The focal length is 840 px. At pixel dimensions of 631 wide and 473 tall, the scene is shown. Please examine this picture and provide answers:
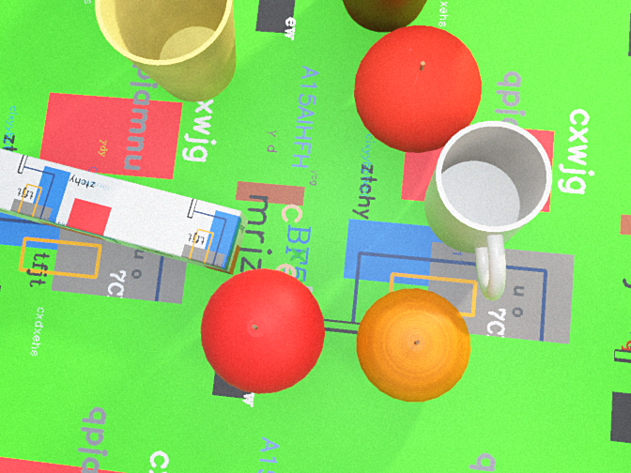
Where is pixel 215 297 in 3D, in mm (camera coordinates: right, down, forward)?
(-63, 39, 528)

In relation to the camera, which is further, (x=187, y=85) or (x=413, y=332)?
(x=187, y=85)

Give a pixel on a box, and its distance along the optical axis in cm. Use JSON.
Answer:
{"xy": [107, 208], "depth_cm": 56.2}

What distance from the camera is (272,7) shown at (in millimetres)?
619

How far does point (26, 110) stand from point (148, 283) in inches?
6.37

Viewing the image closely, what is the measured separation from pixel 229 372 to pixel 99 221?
0.14m

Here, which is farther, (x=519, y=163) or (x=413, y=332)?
(x=519, y=163)

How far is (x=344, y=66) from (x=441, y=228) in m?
0.14

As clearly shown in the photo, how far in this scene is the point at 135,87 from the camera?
2.016 feet

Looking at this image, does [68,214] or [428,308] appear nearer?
[428,308]

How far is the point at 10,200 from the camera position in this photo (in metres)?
0.57

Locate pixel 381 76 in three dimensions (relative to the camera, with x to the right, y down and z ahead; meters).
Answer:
(0.042, -0.101, 0.533)

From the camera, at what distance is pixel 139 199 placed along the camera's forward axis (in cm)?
56.2

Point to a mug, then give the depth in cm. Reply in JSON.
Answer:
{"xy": [487, 193], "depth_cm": 58.5}

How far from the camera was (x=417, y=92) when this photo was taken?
525 mm

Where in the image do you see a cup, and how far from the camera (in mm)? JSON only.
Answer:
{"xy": [175, 38], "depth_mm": 615}

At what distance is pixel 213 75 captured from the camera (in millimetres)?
561

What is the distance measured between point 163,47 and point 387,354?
0.28 meters

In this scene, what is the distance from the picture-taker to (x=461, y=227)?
1.682 ft

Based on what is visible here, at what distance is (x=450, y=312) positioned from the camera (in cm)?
52.3
